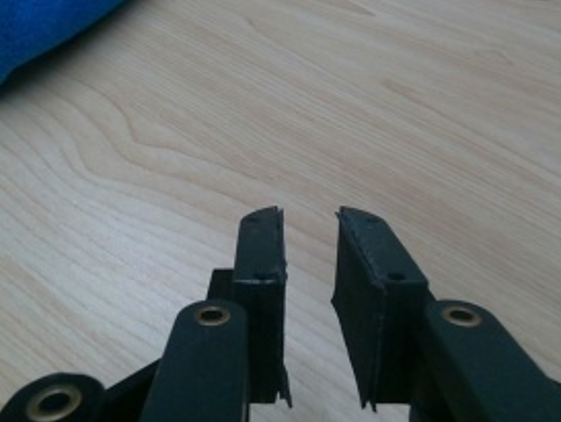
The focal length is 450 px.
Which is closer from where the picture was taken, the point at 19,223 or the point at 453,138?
the point at 19,223

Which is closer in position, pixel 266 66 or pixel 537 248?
pixel 537 248

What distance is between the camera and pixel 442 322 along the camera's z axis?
6.8cm

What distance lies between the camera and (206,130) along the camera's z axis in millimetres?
209

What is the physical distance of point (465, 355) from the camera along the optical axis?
6.1cm

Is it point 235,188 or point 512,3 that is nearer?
point 235,188

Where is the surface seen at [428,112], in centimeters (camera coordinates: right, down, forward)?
(7.3, -4.8, 22.1)

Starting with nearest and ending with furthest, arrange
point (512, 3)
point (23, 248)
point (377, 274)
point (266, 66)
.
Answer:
point (377, 274)
point (23, 248)
point (266, 66)
point (512, 3)

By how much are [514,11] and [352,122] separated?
15.1 cm

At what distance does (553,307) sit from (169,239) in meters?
0.144

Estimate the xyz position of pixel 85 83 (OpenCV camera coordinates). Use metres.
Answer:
(-0.100, -0.065, 0.226)

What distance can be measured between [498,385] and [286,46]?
0.227 metres

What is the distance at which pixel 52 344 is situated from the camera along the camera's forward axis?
14.7cm

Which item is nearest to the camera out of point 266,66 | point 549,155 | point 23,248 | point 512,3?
point 23,248

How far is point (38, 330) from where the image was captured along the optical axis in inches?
5.91

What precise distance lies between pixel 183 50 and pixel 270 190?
0.108m

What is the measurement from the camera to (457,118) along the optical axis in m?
0.219

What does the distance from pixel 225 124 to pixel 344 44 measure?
0.298 ft

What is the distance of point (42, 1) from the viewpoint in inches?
8.12

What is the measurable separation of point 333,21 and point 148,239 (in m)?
0.175

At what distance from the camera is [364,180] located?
0.194m

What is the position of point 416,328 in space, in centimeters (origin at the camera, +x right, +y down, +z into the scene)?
(2.2, 1.9, 7.4)

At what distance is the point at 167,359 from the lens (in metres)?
0.060
